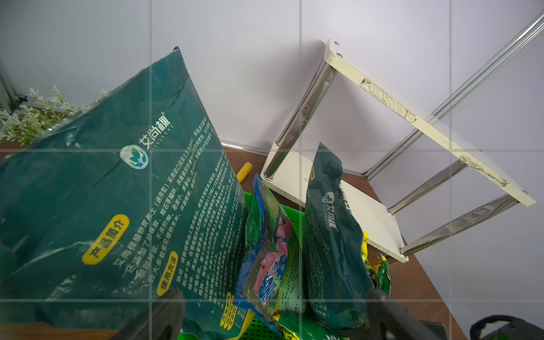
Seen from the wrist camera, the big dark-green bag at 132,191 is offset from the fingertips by 9.4 centimetres left.
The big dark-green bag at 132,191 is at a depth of 12.9 centimetres.
